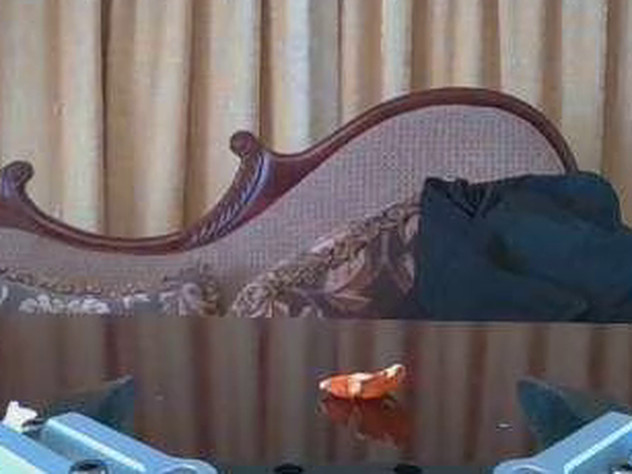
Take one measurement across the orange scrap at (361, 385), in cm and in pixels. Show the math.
True size ≈ 5.4 cm
Edge pixels: (325, 393), (401, 378)
Apparent size = √((401 − 325)² + (393 − 378)²) = 77 px
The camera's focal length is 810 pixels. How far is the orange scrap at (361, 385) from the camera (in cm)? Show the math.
Distance from the camera = focal length × true size ÷ apparent size = 810 × 5.4 ÷ 77 = 56.8 cm
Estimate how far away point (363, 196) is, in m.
1.841
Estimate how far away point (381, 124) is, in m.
1.895
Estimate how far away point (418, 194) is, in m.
1.661
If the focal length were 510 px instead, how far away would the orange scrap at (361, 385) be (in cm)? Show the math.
Distance from the camera = focal length × true size ÷ apparent size = 510 × 5.4 ÷ 77 = 35.8 cm
